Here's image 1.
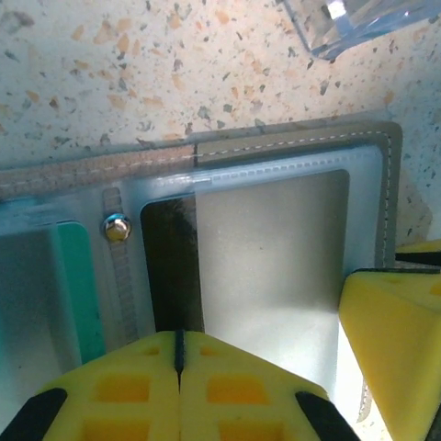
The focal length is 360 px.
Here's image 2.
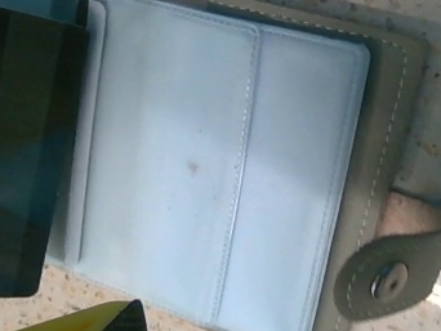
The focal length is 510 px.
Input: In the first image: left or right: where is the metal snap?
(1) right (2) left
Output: (2)
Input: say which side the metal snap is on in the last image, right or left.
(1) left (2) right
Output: (2)
